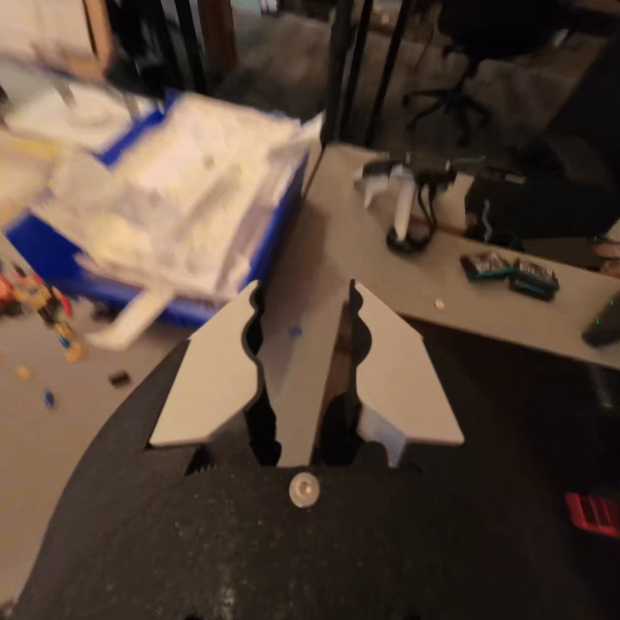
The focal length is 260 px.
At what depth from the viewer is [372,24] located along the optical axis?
2.617 meters

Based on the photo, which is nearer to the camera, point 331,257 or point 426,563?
point 426,563

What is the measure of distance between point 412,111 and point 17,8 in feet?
7.639

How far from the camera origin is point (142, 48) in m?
1.804

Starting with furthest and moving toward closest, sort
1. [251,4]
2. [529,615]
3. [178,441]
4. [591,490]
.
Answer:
[251,4]
[591,490]
[178,441]
[529,615]

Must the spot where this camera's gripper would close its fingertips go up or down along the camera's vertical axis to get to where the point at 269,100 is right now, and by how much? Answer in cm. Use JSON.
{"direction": "up", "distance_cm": 149.0}

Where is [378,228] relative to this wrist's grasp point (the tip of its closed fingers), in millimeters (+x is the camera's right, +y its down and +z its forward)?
(109, -114, 259)

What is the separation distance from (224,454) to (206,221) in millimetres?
247

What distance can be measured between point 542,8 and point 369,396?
190.5 cm

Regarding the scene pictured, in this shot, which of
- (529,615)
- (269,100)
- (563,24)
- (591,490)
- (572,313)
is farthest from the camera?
(269,100)

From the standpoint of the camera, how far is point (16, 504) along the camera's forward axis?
0.212 m

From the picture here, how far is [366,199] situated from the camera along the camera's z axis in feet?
1.395

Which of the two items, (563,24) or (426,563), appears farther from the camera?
(563,24)

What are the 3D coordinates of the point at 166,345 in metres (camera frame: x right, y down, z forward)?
(-0.159, 0.039, 0.288)

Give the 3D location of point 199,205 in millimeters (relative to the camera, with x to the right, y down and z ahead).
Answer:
(-114, -107, 268)

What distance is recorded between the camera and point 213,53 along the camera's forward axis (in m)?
1.962

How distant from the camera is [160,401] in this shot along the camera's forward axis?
71 millimetres

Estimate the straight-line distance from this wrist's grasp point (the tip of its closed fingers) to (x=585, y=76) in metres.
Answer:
0.902

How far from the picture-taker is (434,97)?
2.088 metres

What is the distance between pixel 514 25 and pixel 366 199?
1.676 m

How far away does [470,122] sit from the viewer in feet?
6.440

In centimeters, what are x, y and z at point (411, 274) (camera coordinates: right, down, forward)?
(14.4, -5.0, 37.1)

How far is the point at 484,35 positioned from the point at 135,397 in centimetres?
222.3

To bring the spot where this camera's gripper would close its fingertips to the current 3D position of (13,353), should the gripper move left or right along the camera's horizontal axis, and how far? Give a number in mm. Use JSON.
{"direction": "left", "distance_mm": 306}

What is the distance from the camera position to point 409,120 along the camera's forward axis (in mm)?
1907

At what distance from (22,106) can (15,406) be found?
0.578 metres

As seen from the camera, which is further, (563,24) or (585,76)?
(563,24)
